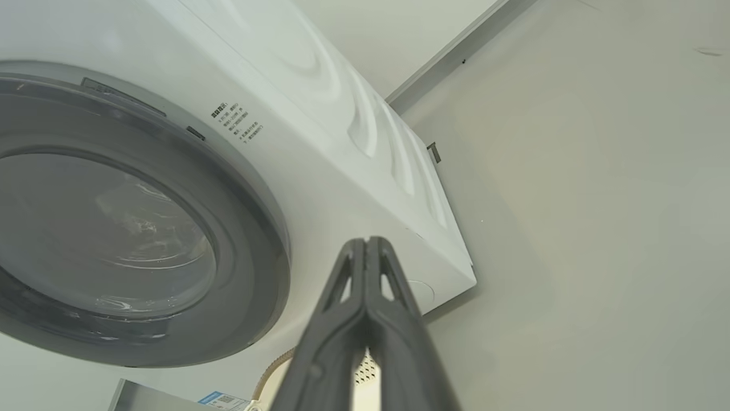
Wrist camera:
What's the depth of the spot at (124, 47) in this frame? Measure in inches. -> ~11.6 in
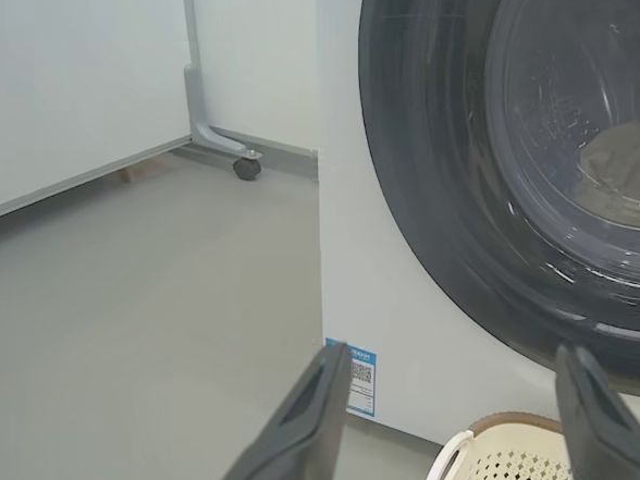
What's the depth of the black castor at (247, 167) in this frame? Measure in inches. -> ~58.6 in
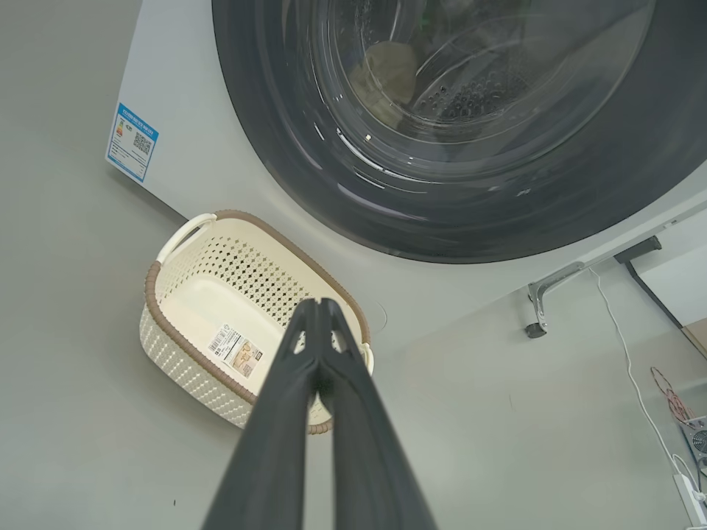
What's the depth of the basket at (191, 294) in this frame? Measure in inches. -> ~21.3 in
